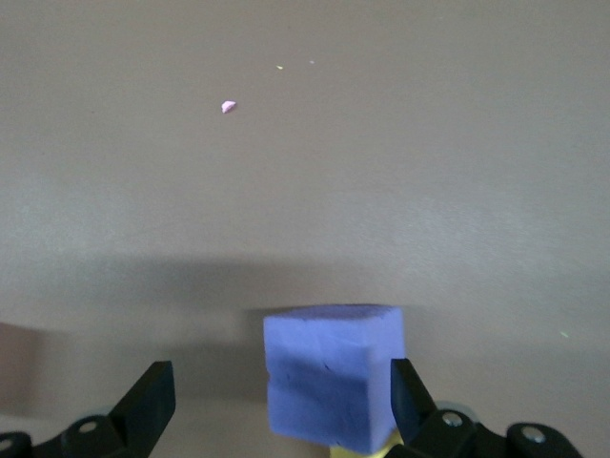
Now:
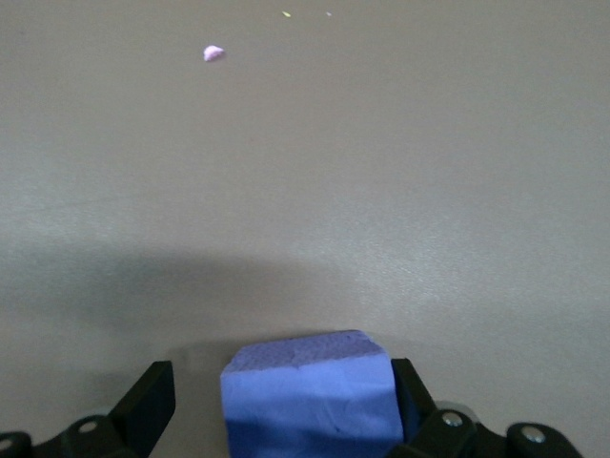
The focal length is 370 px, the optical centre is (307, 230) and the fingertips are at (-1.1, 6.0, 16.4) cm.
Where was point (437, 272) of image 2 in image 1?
[414, 252]
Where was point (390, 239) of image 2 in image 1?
[376, 230]
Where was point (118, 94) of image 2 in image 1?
[164, 147]
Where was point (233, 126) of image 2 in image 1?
[250, 159]
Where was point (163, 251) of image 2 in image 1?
[210, 258]
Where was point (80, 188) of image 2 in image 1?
[147, 219]
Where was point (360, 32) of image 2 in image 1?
[338, 73]
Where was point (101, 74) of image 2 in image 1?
[150, 134]
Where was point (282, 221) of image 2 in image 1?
[294, 226]
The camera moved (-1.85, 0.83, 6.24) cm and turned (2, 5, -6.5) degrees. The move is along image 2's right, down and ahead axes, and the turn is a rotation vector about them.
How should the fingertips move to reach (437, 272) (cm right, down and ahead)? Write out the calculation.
Match in image 1: (414, 252)
Lens distortion: small
Without the rotation = (414, 252) rotated by (-2, -5, 6.5) degrees = (376, 274)
Disparity in x = 376 - 437 = -61 px
Pixels from centre = 376 - 307 = 69 px
Depth = (focal length * move right - pixels from centre * move ahead) / disparity = (370 * (-1.85) - 69 * 6.24) / (-61) = (-684.5 - 430.56) / (-61) = -1115.06 / (-61) = 18.3 cm
Right of the camera = (x - centre x) * depth / focal length = (437 - 307) * 18.3 / 370 = 6.4 cm
Down from the camera = (y - centre y) * depth / focal length = (272 - 230) * 18.3 / 370 = 2.1 cm
From the fingertips = (right, down, depth) - fingertips = (6.4, 2.1, 18.3) - (-1.1, 6.0, 16.4) = (7.5, -3.9, 1.9) cm
Between the fingers? no
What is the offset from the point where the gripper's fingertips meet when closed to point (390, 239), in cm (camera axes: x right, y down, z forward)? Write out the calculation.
Match in image 1: (376, 230)
Lens distortion: small
Without the rotation = (376, 230) rotated by (-2, -5, 6.5) degrees = (342, 249)
Disparity in x = 342 - 390 = -48 px
Pixels from centre = 342 - 307 = 35 px
Depth = (focal length * move right - pixels from centre * move ahead) / disparity = (370 * (-1.85) - 35 * 6.24) / (-48) = (-684.5 - 218.4) / (-48) = -902.9 / (-48) = 18.8 cm
Right of the camera = (x - centre x) * depth / focal length = (390 - 307) * 18.8 / 370 = 4.2 cm
Down from the camera = (y - centre y) * depth / focal length = (239 - 230) * 18.8 / 370 = 0.5 cm
From the fingertips = (right, down, depth) - fingertips = (4.2, 0.5, 18.8) - (-1.1, 6.0, 16.4) = (5.3, -5.5, 2.4) cm
Between the fingers? no
